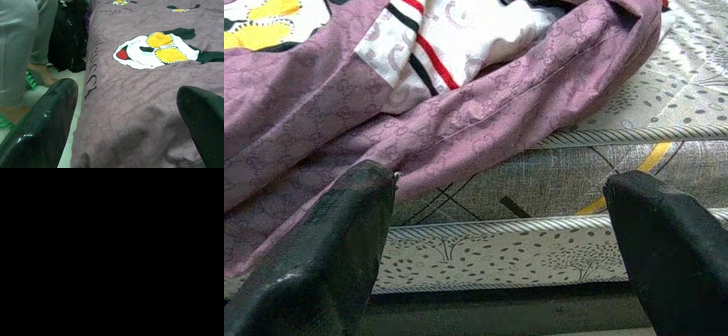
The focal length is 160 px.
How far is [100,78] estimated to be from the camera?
12.50 inches

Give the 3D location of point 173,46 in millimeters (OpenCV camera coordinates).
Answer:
(149, -91, 375)

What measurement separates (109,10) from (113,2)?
0.15 metres

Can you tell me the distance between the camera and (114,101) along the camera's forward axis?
236mm

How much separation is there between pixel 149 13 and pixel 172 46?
0.33 meters

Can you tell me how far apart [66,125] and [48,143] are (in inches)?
0.78

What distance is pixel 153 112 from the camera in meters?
0.20

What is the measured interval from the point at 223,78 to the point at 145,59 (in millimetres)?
150

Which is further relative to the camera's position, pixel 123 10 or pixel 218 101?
pixel 123 10

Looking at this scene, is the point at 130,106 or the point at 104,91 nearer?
the point at 130,106

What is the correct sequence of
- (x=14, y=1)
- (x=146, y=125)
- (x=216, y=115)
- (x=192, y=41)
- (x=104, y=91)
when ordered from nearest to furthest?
(x=216, y=115) → (x=146, y=125) → (x=104, y=91) → (x=192, y=41) → (x=14, y=1)

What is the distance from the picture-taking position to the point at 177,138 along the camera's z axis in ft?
0.66

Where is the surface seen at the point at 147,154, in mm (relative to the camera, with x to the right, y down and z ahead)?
(45, 89, 202)

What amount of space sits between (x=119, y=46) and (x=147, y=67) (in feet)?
0.41

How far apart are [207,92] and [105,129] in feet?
0.50

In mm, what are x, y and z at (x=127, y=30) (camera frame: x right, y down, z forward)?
(49, -167, 495)

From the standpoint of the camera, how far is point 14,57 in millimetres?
519

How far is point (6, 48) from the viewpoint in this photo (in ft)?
1.61

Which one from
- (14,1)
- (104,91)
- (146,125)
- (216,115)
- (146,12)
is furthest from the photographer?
(146,12)

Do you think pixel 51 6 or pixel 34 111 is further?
pixel 51 6

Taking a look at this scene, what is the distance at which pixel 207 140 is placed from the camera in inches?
2.78

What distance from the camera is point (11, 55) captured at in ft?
1.67

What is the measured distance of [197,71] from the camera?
25.7 centimetres
